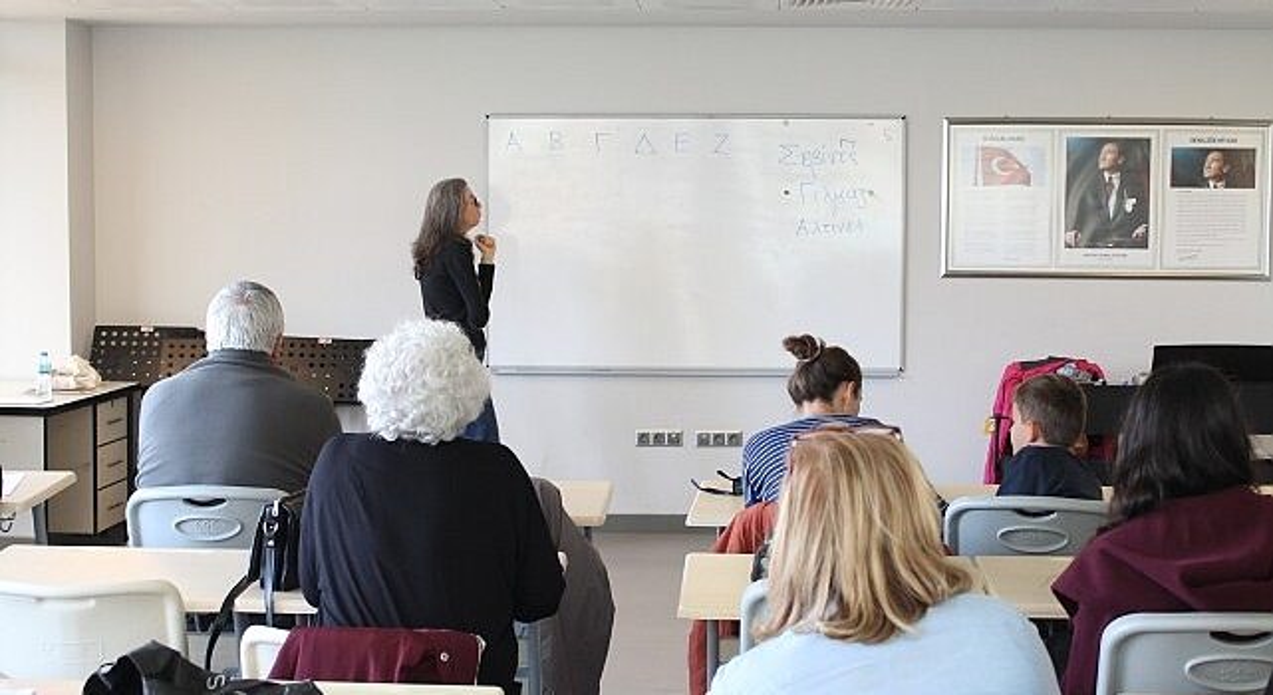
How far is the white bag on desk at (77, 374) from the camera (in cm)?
670.9
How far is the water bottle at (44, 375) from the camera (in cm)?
656.6
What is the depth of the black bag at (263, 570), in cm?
304.9
